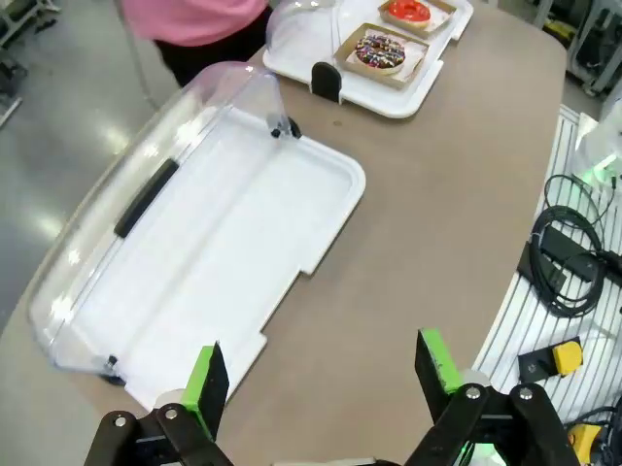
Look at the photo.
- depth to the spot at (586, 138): 25.4 inches
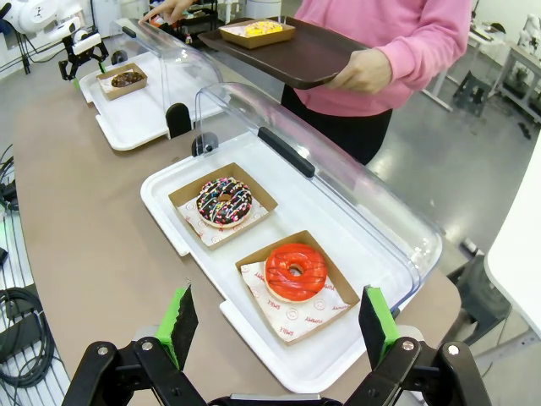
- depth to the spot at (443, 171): 82.2 inches
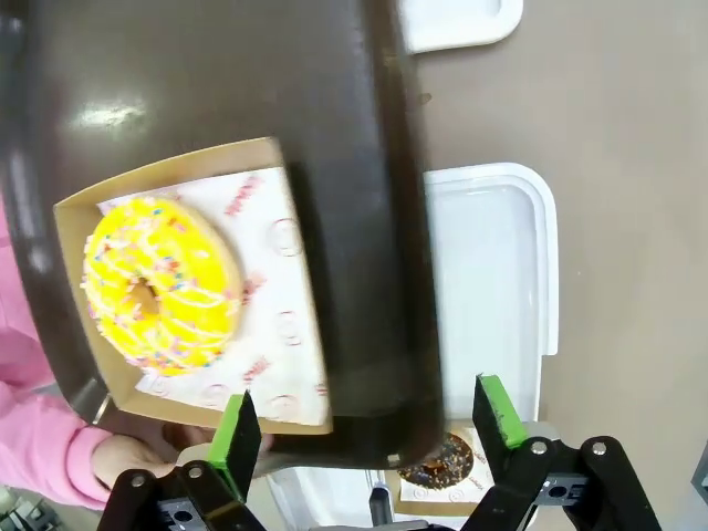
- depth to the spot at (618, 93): 11.2 inches
